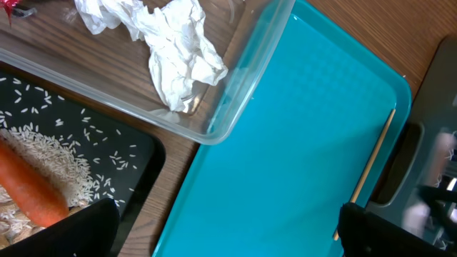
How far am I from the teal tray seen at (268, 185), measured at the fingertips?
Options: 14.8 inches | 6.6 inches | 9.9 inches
9.9 inches
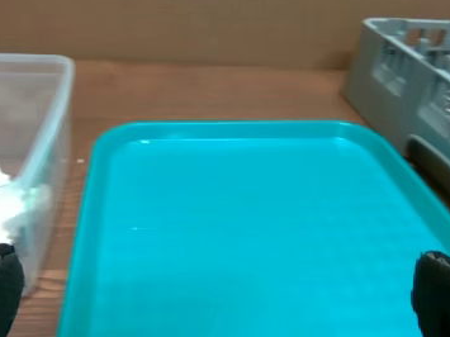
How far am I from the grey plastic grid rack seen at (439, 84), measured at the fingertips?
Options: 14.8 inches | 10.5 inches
14.8 inches
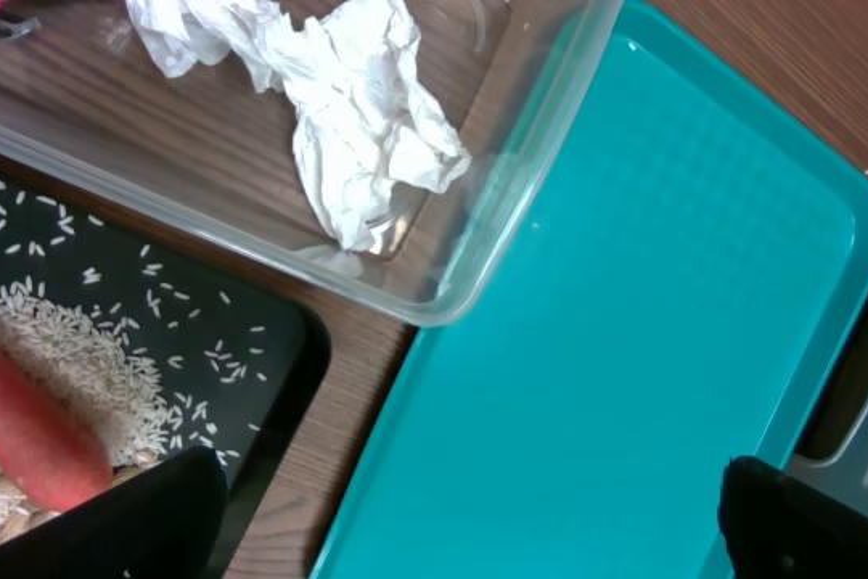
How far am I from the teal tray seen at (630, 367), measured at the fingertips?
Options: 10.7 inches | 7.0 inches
10.7 inches
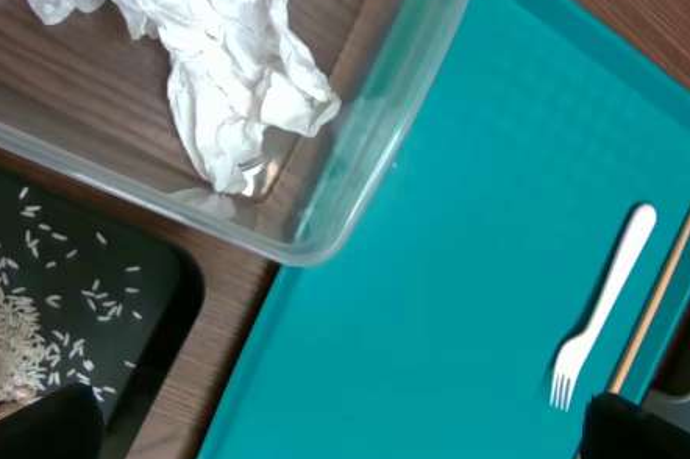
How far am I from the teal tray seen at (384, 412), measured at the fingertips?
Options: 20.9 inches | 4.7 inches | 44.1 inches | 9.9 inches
9.9 inches
